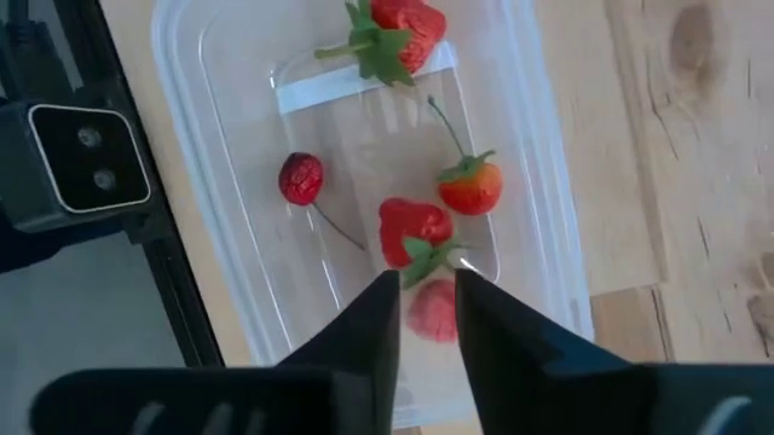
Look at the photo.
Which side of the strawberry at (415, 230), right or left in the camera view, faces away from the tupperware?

right

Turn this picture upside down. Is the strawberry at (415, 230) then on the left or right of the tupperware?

left

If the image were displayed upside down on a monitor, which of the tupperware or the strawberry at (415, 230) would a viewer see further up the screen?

the strawberry

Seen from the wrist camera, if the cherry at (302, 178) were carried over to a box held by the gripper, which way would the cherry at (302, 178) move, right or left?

right

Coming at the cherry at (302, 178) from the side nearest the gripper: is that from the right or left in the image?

right

